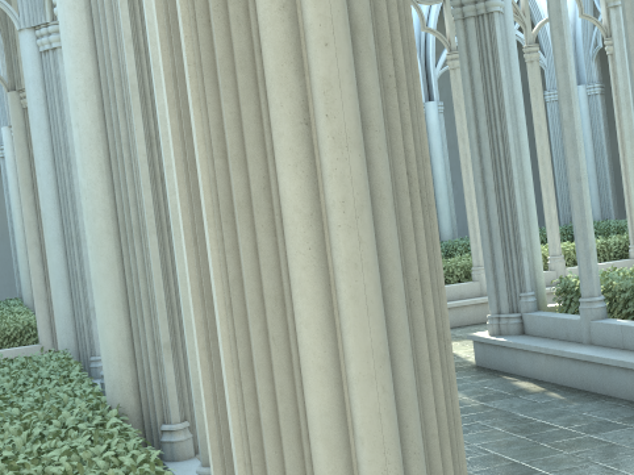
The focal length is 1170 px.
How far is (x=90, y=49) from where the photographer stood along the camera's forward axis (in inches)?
273

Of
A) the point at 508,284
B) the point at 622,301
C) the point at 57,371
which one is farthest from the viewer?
the point at 508,284

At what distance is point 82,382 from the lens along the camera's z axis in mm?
8680

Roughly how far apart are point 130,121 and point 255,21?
3693 mm

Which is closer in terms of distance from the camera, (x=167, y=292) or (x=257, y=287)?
(x=257, y=287)

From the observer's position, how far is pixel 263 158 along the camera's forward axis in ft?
10.8

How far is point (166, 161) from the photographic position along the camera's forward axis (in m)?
5.50

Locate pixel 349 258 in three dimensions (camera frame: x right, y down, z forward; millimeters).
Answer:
(86, 57, 3156)

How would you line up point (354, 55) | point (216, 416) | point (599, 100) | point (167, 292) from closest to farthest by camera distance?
1. point (354, 55)
2. point (216, 416)
3. point (167, 292)
4. point (599, 100)

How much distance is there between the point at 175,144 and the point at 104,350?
353 centimetres

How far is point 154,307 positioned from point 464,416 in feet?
13.9

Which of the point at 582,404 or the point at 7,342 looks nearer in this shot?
the point at 582,404

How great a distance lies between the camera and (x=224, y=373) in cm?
337

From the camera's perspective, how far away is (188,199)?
3725 millimetres

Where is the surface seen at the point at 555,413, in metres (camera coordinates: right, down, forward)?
(2.01, 1.49, 9.91)

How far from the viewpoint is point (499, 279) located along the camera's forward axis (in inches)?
501

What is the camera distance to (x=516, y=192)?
494 inches

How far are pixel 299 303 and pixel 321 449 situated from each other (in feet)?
1.34

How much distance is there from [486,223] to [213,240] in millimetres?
9655

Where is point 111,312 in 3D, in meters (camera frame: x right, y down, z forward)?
(-1.24, 0.45, 6.97)

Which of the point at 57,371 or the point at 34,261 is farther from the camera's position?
the point at 34,261

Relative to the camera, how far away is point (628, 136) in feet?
43.6

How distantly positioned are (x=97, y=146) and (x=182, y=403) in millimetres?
1612
